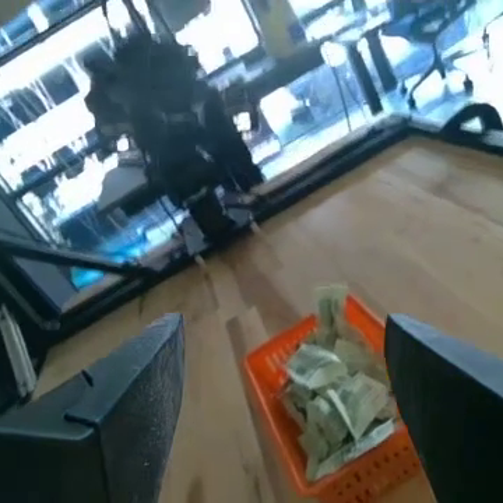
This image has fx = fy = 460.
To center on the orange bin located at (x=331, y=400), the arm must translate right.
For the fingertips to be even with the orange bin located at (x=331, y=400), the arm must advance 17 cm.
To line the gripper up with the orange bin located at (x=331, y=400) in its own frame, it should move 5 cm right and 15 cm down.
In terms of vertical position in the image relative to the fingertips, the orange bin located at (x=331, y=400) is further down.
